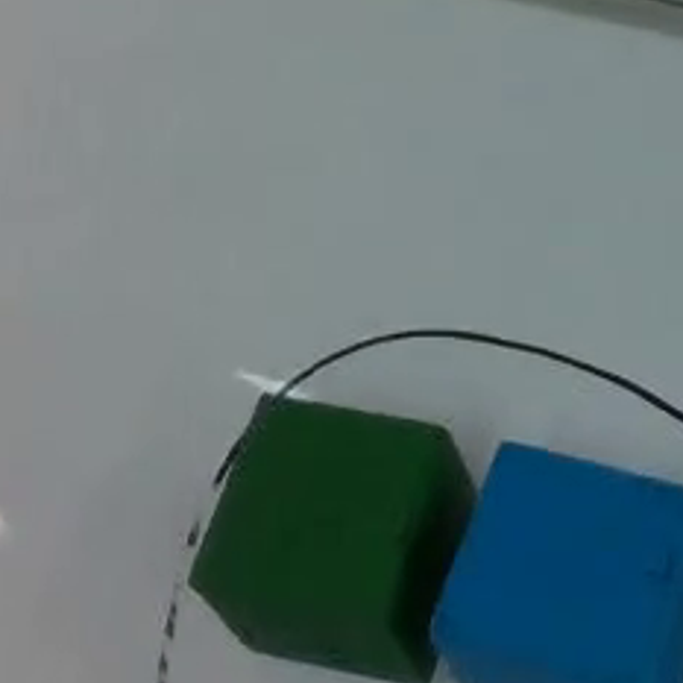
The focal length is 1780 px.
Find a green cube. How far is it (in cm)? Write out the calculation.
Pixel: (344, 508)
Edges: (303, 659), (363, 411)
Span in pixels = √((363 − 303)² + (659 − 411)²) = 255 px
Real span ≈ 6.1 cm
Distance from the camera = focal length × real span / span in pixels = 1780 × 6.1 / 255 = 42.6 cm
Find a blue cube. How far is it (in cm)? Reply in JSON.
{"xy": [578, 587], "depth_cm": 39.3}
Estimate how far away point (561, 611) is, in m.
0.390
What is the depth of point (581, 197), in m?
0.510
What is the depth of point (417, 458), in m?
0.414
